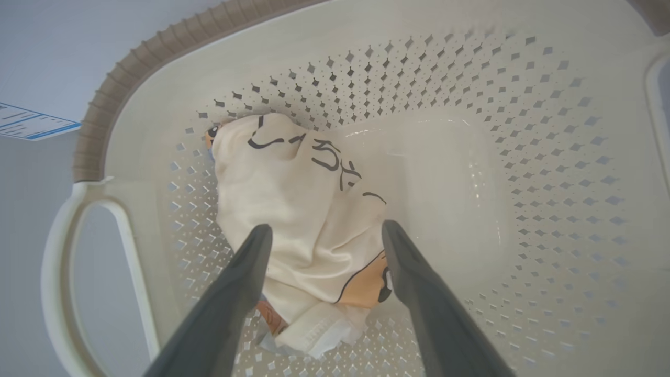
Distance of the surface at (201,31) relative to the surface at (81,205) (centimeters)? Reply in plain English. The surface at (201,31) lies at a distance from the surface at (81,205) of about 11.9 cm.
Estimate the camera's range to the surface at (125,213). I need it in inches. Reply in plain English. Seen from the camera, the surface at (125,213) lies at a depth of 5.9 in.
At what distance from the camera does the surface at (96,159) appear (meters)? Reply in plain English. Relative to the camera, the surface at (96,159) sits at a depth of 0.141 m.
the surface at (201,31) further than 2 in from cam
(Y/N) Y
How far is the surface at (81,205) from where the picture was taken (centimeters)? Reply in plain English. The surface at (81,205) sits 12.9 cm from the camera.
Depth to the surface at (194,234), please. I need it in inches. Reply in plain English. The range from the camera to the surface at (194,234) is 7.7 in.
